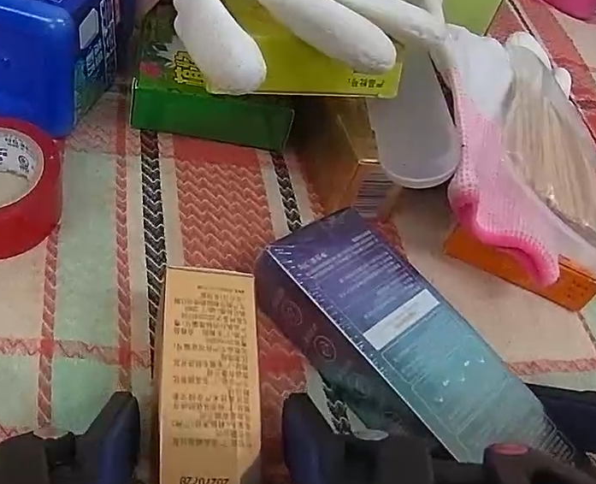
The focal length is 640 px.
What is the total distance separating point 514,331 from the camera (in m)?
0.226

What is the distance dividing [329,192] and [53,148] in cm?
9.9

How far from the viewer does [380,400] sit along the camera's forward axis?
6.82 inches

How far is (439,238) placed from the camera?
246 millimetres

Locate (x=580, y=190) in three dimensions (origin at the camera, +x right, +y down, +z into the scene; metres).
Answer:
(0.115, -0.021, 0.240)

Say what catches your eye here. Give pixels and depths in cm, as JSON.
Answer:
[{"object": "narrow gold box", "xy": [209, 359], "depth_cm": 14.1}, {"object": "blue cube container", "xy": [32, 35], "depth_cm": 18.4}, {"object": "long blue-to-teal box", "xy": [392, 324], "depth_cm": 18.2}]

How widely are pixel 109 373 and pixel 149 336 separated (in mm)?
17

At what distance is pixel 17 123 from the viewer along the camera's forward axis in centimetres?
19.4

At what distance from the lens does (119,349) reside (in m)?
0.173

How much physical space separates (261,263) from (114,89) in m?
0.109

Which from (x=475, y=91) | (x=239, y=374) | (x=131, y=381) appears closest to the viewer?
(x=239, y=374)

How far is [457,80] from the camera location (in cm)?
22.3

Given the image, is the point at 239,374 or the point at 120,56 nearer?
the point at 239,374

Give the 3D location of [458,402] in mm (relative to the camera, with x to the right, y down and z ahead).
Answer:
(46, 44, 172)

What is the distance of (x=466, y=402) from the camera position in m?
0.172

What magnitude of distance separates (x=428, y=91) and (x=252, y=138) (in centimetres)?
7.0

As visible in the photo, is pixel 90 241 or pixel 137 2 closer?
pixel 90 241

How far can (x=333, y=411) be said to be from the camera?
181 millimetres
